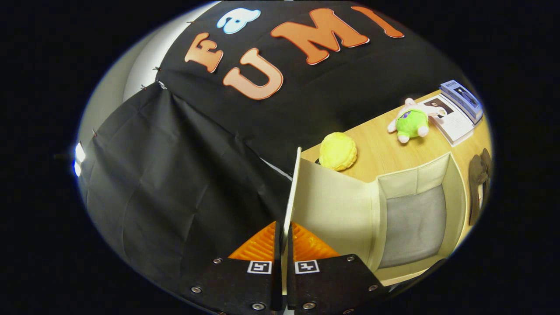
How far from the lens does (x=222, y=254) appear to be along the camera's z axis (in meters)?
0.569

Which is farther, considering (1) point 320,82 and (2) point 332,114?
(2) point 332,114

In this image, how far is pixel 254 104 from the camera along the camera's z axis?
0.744 m

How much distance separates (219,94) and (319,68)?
0.588 metres

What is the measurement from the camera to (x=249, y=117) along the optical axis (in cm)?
82.5

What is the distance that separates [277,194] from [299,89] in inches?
29.13

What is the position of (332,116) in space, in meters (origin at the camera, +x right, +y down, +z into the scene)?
(0.261, -0.285, 0.695)

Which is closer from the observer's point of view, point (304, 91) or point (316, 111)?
point (304, 91)

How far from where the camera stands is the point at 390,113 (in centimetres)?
51.2

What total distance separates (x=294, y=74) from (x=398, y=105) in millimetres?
561

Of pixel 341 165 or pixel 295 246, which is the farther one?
pixel 341 165

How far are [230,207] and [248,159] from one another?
353mm

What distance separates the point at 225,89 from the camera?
2.245ft

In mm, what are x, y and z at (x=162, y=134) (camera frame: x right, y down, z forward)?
(-743, -207, 633)

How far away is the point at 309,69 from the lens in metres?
0.511

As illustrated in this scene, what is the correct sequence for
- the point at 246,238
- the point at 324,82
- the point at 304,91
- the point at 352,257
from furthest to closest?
the point at 246,238, the point at 304,91, the point at 324,82, the point at 352,257

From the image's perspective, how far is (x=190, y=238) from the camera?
1.736 feet

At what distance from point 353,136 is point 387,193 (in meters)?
0.401

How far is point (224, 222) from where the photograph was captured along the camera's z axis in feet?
2.190

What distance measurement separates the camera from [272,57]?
491mm

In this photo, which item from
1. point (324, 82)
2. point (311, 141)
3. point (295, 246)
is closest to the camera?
point (295, 246)

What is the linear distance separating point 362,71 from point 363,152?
0.435m

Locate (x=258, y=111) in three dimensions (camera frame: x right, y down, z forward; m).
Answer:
(-0.144, -0.347, 0.777)
